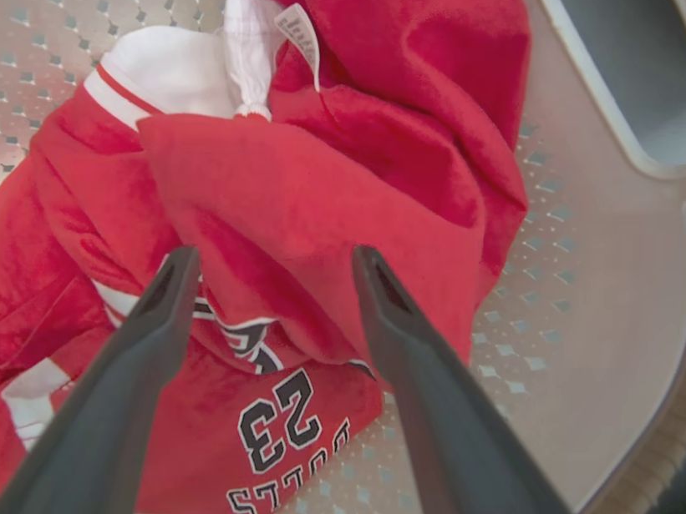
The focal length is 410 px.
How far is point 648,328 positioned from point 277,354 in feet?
0.400

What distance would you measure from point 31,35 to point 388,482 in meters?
0.213

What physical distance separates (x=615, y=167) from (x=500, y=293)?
7.0cm

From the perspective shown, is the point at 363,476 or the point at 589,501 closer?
the point at 589,501

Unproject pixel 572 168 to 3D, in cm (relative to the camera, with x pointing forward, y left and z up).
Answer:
(15.9, -8.5, 3.3)

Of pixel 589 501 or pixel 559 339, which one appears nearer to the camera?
pixel 589 501

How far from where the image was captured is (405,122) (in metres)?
0.149

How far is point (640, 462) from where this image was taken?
0.126 m

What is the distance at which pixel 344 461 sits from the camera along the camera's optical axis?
0.178 metres

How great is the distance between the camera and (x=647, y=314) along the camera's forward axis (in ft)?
0.477

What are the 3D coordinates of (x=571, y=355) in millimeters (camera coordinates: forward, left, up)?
(159, -81, -35)

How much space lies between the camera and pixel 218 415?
0.484 feet

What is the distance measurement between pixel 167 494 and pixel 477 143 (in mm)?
175

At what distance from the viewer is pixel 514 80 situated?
15.1cm

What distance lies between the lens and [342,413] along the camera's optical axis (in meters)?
0.170

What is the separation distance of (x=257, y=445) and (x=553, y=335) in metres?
0.120

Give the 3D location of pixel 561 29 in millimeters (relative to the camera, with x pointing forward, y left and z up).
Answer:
(135, -71, 74)

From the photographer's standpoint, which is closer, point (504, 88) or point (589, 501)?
point (589, 501)

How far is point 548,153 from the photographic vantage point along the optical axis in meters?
0.164

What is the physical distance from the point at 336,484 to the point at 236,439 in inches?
1.87

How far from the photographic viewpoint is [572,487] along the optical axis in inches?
5.10
